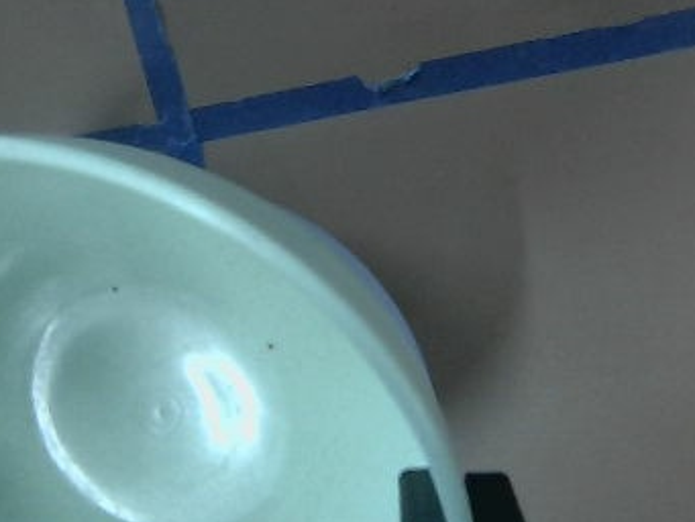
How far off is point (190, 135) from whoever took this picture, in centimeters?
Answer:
Approximately 27 centimeters.
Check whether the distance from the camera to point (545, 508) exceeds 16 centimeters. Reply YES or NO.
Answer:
YES.
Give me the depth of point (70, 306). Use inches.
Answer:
Approximately 9 inches.
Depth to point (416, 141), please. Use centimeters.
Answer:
Approximately 26 centimeters.
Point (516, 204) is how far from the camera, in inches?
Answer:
Approximately 10 inches.
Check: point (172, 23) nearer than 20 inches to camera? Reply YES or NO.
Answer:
YES.
